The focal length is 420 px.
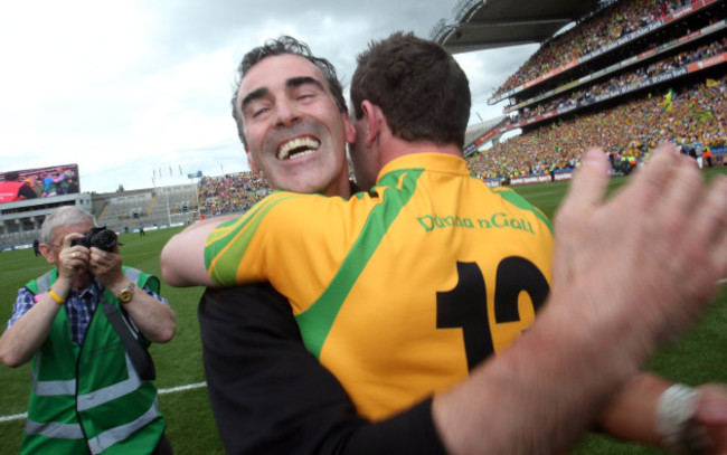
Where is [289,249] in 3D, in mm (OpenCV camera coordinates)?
(-187, 56, 1063)

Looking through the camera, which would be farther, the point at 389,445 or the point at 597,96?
the point at 597,96

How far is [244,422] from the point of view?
977 millimetres

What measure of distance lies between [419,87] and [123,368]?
2.54 m

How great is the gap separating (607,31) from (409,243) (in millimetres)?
46217

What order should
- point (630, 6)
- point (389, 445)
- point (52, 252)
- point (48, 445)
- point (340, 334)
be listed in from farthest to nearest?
1. point (630, 6)
2. point (52, 252)
3. point (48, 445)
4. point (340, 334)
5. point (389, 445)

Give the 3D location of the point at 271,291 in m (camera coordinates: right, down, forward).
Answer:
(-0.25, 0.18, 1.16)

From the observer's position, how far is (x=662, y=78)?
32.3 meters

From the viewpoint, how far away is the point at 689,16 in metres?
31.5

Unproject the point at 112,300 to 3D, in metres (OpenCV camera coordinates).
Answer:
(-1.63, 0.47, 2.74)

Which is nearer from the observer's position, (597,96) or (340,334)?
(340,334)

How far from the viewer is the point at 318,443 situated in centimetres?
85

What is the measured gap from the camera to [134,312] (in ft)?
8.73

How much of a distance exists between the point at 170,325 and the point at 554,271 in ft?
8.96

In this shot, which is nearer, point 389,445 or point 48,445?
point 389,445

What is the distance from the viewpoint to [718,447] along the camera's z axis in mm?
890

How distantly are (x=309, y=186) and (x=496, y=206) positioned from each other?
2.18 feet

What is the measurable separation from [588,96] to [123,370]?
1812 inches

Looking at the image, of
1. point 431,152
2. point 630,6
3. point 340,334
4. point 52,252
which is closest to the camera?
point 340,334

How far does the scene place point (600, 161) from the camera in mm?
815

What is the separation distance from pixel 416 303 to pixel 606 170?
50cm

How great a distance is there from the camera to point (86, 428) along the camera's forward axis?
248 cm

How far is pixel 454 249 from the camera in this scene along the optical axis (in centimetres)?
111
